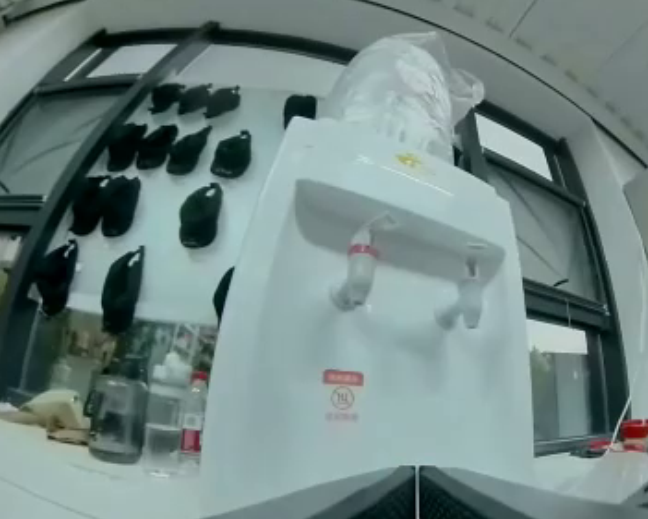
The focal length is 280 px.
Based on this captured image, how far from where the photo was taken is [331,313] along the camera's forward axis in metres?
0.245

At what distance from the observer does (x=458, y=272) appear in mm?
292

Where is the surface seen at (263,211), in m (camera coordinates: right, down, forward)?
(-0.051, -0.040, 0.244)

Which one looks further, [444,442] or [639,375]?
[639,375]

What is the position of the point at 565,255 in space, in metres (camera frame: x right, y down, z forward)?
(1.250, -0.091, 1.132)

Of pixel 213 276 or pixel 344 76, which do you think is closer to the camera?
pixel 344 76

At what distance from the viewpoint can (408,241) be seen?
0.949ft

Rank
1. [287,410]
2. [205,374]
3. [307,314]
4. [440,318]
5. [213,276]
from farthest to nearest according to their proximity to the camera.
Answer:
[213,276] > [205,374] > [440,318] > [307,314] > [287,410]

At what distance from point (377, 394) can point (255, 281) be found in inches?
5.30

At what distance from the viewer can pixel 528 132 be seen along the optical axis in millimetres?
1716

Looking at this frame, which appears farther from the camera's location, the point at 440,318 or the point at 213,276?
the point at 213,276

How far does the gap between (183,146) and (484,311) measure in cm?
126.6

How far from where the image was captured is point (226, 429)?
162 millimetres

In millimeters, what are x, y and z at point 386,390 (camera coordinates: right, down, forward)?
(50, 112, 216)

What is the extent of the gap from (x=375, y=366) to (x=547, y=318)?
4.031 feet

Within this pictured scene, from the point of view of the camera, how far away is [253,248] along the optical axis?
0.227m

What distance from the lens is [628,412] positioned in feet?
2.173

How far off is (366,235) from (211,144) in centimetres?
121.8

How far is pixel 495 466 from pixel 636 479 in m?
0.455

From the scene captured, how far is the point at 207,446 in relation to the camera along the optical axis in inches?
6.13

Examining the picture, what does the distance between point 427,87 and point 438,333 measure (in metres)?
0.464

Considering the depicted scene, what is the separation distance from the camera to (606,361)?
0.893 meters

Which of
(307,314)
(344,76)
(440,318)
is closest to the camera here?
(307,314)
